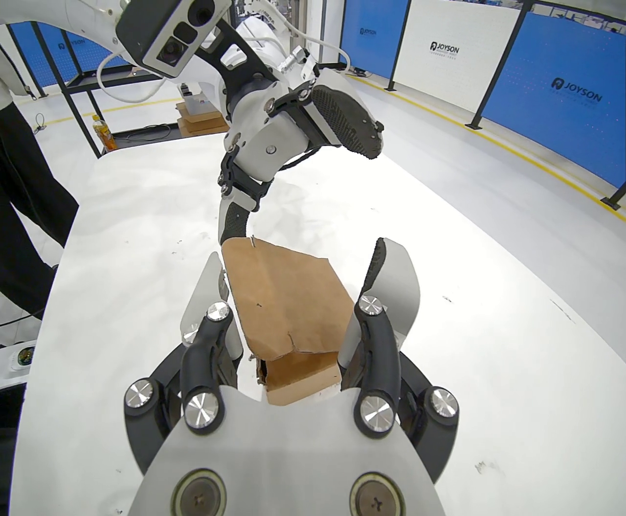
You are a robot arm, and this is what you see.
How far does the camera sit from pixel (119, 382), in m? It's roughly 0.215 meters from the lens.
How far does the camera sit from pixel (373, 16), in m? It's roughly 2.607 meters from the lens.
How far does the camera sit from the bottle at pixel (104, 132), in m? It's roughly 1.000 meters from the lens.
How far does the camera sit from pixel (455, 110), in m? It's roughly 2.358 meters from the lens.
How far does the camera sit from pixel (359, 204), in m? It's roughly 0.383 meters from the lens.
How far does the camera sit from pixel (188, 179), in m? It's roughly 0.427 meters from the lens.
